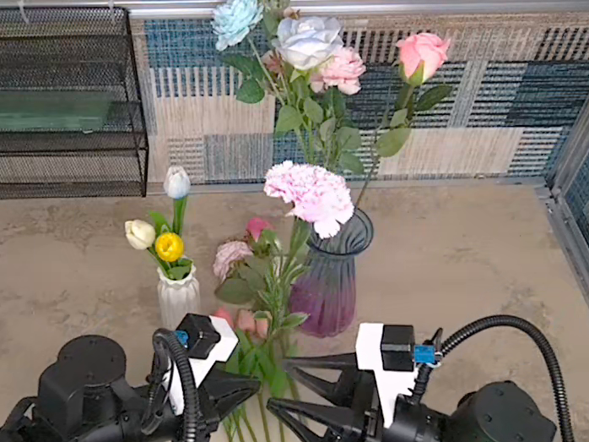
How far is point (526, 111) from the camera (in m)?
1.157
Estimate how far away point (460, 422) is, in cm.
53.4
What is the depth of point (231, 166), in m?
1.244
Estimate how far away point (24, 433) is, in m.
0.572
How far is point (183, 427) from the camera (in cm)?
59.4
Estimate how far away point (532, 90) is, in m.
1.122
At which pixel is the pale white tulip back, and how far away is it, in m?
(176, 182), 0.814 m
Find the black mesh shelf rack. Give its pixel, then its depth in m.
(8, 99), 1.088 m
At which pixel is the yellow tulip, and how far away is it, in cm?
(170, 247), 73.7 cm
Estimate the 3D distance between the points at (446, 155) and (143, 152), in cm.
58.1
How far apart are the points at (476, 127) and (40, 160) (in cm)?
81.7
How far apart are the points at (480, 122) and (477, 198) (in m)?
0.147
